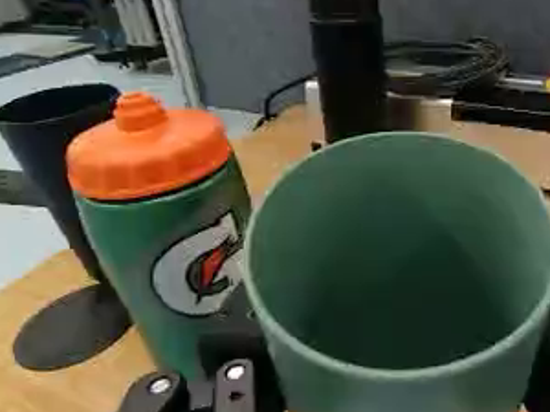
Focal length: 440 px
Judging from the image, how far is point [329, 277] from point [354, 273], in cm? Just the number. 1.0
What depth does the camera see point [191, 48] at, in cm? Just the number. 88.8
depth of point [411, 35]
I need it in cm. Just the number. 63.7
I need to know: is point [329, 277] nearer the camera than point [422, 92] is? Yes.
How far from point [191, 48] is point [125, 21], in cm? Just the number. 264.2
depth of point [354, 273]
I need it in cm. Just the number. 15.2
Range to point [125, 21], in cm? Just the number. 322.9
